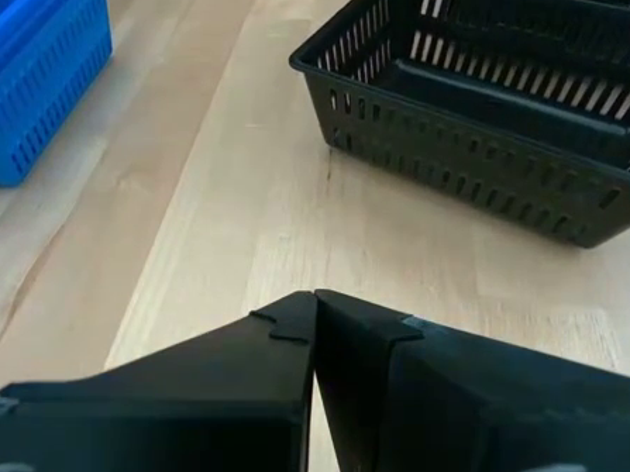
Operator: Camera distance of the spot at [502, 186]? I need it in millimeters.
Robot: Looks like 207 mm.
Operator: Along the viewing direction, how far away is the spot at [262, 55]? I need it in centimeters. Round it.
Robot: It's roughly 31 cm from the lens.
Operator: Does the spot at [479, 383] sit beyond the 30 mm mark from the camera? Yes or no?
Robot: yes
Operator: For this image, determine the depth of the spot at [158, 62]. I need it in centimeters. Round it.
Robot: 30 cm from the camera.
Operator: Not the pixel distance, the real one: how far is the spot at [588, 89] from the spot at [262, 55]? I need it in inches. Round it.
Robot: The distance is about 8 in.
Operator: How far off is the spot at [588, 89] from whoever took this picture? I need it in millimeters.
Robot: Roughly 261 mm from the viewpoint.
